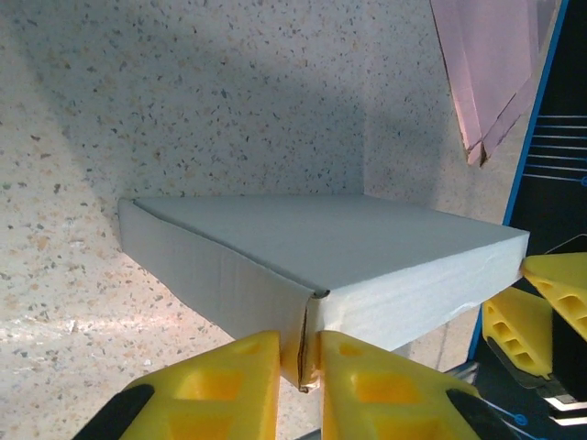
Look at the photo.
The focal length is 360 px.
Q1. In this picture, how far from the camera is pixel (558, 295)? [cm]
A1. I'd say 19.9 cm.

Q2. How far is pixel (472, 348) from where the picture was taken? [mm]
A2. It's roughly 669 mm from the lens.

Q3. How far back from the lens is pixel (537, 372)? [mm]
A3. The depth is 223 mm.

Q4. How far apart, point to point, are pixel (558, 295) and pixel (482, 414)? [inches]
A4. My estimate is 7.3 in.

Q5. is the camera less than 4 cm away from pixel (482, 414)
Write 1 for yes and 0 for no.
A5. 0

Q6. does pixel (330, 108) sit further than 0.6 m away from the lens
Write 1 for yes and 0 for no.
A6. 0

